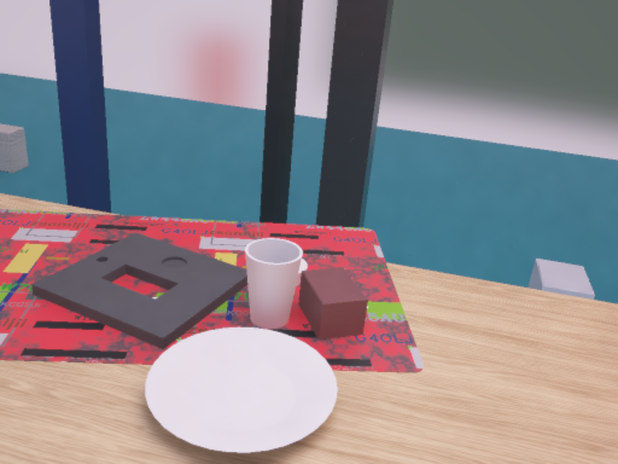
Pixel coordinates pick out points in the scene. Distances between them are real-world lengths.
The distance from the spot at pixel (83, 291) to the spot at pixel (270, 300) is 243 mm.
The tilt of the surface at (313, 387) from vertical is 69°.
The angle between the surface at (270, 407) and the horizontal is 0°.
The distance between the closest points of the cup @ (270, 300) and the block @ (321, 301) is 16 mm.
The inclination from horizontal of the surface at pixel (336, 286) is 0°.
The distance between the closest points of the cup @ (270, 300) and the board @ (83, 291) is 42 mm.
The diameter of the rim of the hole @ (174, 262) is 35 mm.
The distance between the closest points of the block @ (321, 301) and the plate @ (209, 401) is 38 mm.
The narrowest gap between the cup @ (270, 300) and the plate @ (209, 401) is 27 mm.
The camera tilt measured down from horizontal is 25°.
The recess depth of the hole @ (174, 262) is 5 mm.
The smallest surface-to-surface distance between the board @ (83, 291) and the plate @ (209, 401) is 22 mm.
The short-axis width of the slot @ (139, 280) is 48 mm.
